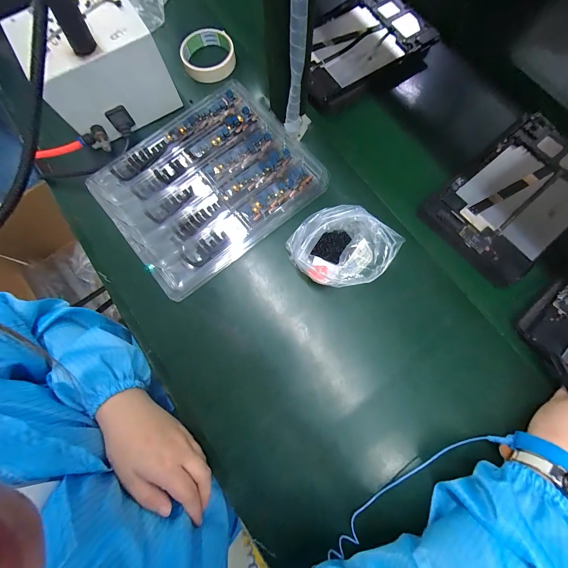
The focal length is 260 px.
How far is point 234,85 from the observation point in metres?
0.40

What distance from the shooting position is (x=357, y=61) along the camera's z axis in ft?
1.42

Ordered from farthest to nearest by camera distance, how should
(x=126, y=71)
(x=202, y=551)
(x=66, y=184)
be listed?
(x=66, y=184), (x=126, y=71), (x=202, y=551)

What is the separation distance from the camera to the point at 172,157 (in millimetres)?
374

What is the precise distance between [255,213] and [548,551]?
435mm

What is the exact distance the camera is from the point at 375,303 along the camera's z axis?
341 millimetres

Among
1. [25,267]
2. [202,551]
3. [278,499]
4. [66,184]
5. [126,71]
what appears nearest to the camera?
[202,551]

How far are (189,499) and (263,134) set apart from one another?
1.509ft

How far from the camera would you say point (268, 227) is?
0.36m

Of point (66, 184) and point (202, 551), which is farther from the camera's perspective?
point (66, 184)

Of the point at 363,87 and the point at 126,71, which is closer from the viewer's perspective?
the point at 126,71

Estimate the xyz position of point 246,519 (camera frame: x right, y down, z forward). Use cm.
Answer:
(-4.3, 27.2, 29.5)

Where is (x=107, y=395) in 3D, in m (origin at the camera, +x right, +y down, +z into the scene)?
(-0.188, 0.118, 0.272)

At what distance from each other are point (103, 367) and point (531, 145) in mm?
641

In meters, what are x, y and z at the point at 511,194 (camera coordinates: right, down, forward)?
(0.320, -0.125, 0.358)

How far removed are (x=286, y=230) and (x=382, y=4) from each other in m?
0.44

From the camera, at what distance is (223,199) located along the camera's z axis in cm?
36.8

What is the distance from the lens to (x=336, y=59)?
0.42m

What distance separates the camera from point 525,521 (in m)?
0.23

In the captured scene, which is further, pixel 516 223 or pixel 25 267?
pixel 25 267

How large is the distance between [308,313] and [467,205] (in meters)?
0.27

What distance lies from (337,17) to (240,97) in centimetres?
23.7

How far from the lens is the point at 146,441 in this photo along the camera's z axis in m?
0.26
